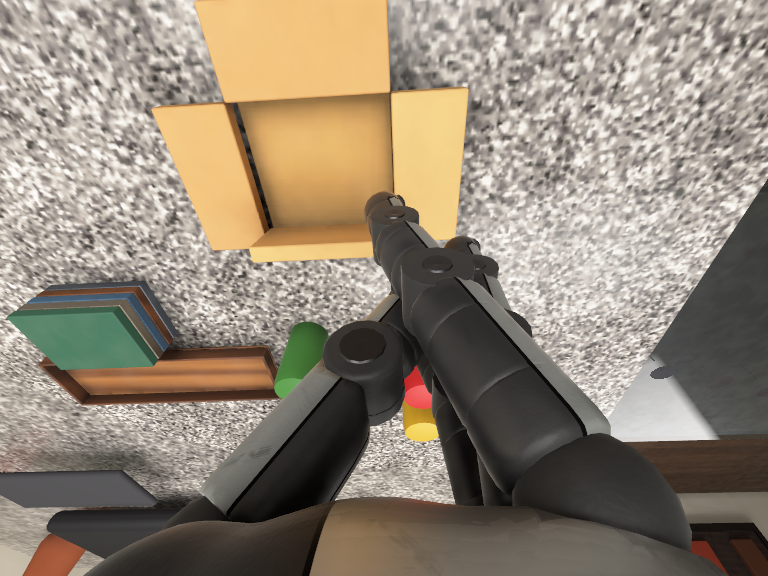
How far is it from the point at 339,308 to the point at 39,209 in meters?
0.33

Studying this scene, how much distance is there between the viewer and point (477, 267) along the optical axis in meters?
0.12

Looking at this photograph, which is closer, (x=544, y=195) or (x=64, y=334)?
(x=544, y=195)

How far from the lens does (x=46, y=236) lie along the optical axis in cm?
35.1

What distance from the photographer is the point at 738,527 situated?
295.9cm

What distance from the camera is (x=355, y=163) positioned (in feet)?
0.98

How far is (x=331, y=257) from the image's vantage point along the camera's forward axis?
28.2cm

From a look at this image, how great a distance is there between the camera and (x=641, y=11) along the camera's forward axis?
23.6 cm

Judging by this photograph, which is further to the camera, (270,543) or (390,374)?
(390,374)

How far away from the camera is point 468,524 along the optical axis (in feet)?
0.11

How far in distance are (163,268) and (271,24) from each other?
0.29 metres

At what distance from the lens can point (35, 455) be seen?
0.66 m

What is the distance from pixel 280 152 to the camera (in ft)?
0.96

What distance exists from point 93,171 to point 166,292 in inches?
5.86

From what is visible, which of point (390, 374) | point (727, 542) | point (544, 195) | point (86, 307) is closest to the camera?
point (390, 374)

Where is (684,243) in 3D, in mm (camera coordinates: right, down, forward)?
(334, -49, 354)

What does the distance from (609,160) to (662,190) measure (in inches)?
2.80

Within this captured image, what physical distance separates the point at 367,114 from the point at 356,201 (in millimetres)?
79

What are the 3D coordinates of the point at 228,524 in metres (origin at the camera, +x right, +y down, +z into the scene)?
(-0.022, 0.033, 0.044)

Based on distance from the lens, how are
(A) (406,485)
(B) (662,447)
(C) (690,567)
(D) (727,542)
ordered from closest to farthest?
(C) (690,567) → (A) (406,485) → (B) (662,447) → (D) (727,542)

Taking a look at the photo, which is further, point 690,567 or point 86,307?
point 86,307

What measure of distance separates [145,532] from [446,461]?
3.279ft

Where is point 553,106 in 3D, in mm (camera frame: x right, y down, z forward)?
(146, -156, 274)
